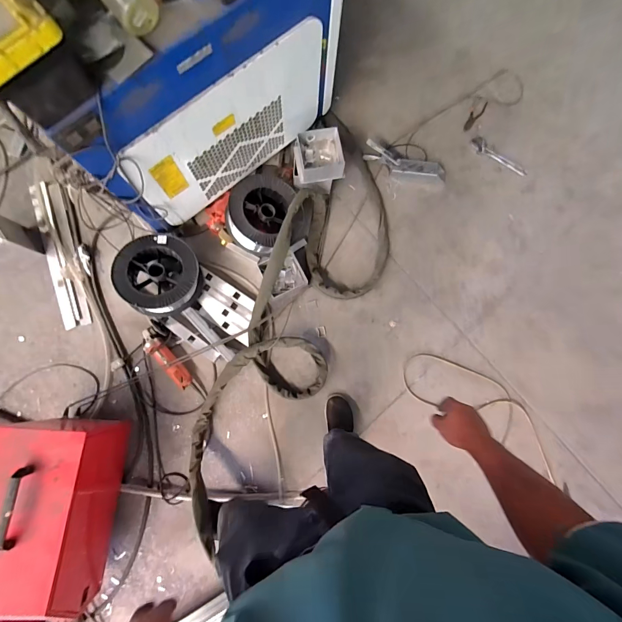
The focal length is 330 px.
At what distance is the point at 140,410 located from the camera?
1.259m

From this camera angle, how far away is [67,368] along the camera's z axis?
4.243ft

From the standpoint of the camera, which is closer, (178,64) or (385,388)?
(178,64)

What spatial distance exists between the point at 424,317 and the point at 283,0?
3.671 ft

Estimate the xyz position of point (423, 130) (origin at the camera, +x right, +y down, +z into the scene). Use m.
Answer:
(0.518, -0.831, 1.523)

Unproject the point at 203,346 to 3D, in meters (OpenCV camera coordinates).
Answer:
(-0.419, 0.139, 1.286)

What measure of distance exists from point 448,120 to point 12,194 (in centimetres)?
194.0

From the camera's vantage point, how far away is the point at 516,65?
1.526 metres

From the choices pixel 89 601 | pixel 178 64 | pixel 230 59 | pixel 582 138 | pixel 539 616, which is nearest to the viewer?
pixel 539 616

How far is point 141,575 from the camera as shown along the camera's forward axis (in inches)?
47.99

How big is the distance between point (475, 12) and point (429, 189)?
2.867ft

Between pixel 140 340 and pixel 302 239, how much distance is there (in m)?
0.745

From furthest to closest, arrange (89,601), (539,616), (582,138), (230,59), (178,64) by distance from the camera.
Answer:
(582,138) > (89,601) > (230,59) > (178,64) > (539,616)

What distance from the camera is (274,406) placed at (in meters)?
1.288

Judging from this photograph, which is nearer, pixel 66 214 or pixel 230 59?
pixel 230 59

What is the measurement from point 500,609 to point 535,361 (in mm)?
1307

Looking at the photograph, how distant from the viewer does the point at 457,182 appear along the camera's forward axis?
1.442 metres

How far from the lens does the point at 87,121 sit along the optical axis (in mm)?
748

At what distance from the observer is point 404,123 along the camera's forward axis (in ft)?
5.090

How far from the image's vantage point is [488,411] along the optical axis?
1.286 metres

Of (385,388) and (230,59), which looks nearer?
(230,59)

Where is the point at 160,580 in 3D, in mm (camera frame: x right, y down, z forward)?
(-562, 1005, 1232)

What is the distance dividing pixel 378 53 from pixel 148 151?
1.239 meters
